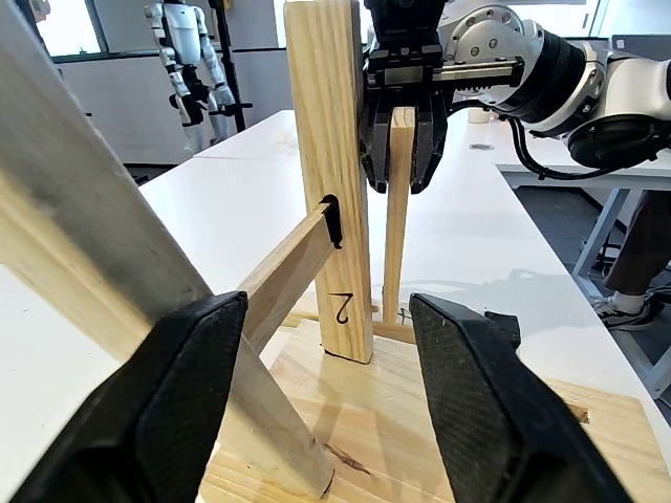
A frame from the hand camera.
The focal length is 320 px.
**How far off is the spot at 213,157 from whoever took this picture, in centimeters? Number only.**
76

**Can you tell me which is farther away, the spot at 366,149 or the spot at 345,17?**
spot at 366,149

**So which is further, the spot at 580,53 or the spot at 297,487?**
spot at 580,53

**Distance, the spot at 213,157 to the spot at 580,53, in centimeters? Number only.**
71

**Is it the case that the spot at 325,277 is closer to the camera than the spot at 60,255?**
no

